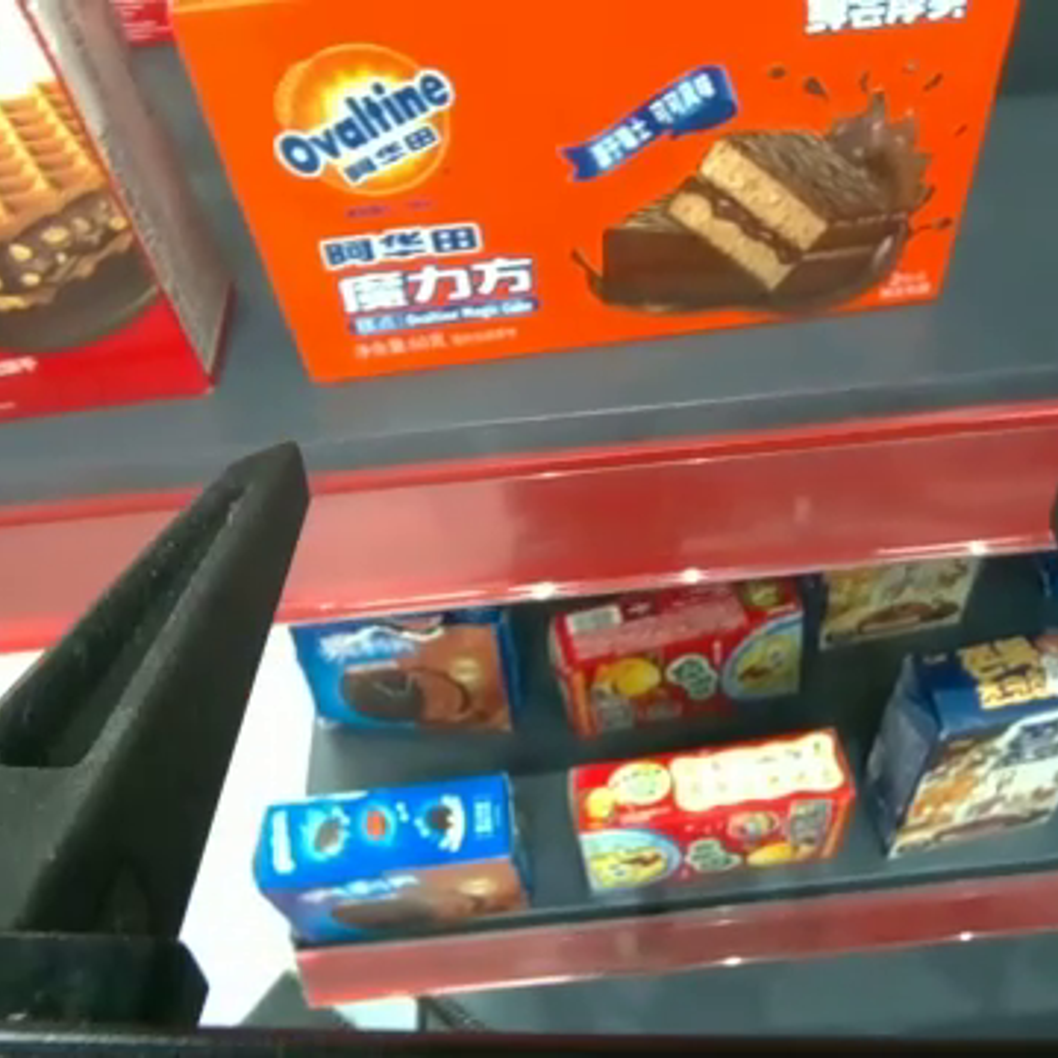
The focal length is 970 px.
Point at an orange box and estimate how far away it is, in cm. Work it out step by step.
Location: (603, 177)
Opposite edges: (236, 191), (968, 191)
Span in pixels = 968 - 236 = 732 px
Actual span: about 17.5 cm
Distance = focal length * actual span / span in pixels = 970 * 17.5 / 732 = 23.2 cm
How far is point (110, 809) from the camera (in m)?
0.077
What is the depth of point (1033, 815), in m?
0.554
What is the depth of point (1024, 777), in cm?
51.2
